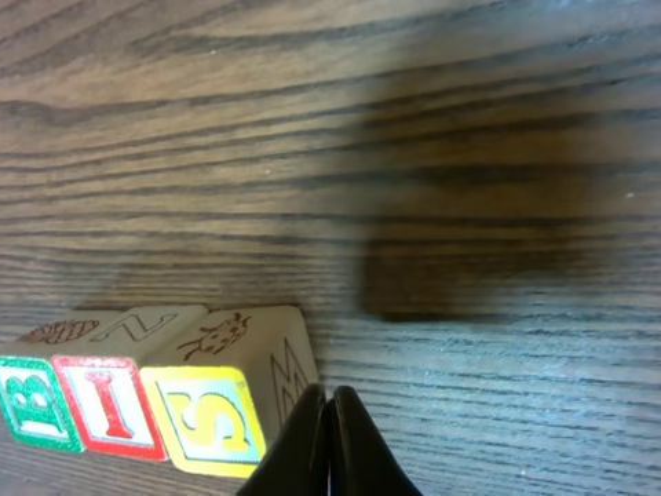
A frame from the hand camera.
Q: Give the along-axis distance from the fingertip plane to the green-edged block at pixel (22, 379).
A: Estimated 2.2cm.
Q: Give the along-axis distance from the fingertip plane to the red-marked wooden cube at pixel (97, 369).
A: Estimated 1.3cm.
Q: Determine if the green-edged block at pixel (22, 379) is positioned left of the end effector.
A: yes
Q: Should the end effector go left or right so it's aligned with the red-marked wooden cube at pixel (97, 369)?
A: Left, as far as I can tell.
